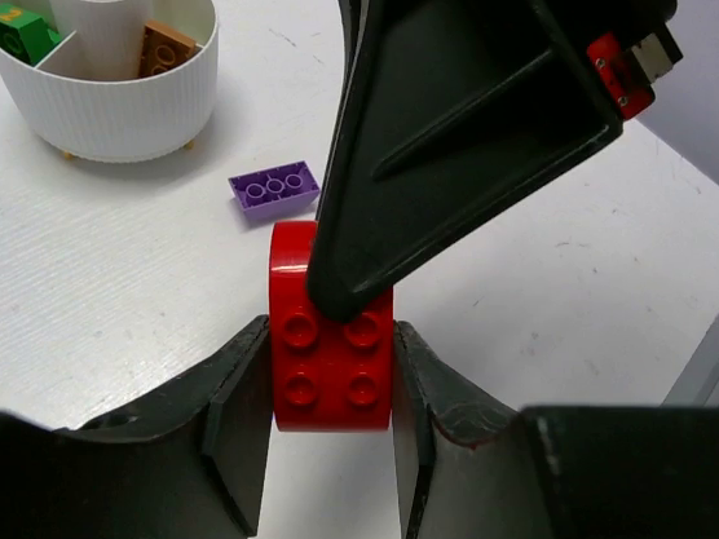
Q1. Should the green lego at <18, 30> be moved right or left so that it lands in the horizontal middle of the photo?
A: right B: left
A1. A

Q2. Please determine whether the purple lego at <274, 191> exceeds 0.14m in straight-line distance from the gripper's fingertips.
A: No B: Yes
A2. B

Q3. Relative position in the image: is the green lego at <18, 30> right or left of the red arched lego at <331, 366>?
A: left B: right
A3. A

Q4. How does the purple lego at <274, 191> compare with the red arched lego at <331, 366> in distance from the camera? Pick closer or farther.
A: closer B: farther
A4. B

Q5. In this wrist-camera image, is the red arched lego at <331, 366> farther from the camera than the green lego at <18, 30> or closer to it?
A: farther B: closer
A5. B

